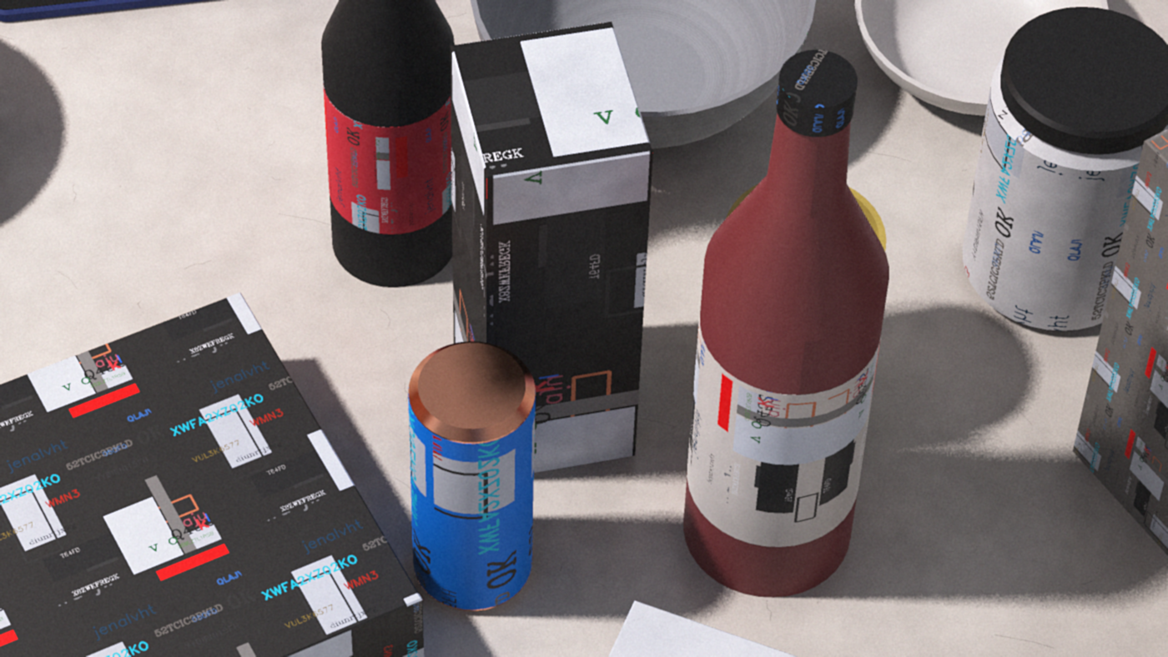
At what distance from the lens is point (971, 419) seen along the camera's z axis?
5.175ft

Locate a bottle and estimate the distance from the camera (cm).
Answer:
[787, 353], 137.4 cm

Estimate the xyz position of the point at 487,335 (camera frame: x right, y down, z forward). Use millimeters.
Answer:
(-41, 3, 1464)

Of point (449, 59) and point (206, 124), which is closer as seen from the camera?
point (449, 59)

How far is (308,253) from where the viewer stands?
163.0 cm

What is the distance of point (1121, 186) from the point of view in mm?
1525

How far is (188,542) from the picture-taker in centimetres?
146.1

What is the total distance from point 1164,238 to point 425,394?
0.31m

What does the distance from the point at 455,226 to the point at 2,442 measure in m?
0.22

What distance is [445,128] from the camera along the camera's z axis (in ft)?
5.08

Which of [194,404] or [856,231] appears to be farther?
[194,404]

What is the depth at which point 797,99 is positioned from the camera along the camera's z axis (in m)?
1.29

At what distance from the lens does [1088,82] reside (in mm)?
1518

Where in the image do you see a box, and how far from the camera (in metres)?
[554,228], 1.417 metres

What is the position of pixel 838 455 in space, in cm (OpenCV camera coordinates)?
(10.8, 5.4, 144.2)

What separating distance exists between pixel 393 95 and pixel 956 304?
11.74 inches

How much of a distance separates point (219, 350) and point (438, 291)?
135mm

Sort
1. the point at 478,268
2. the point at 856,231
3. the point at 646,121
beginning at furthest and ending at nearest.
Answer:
the point at 646,121 > the point at 478,268 > the point at 856,231

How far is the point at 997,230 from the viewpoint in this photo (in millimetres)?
1573
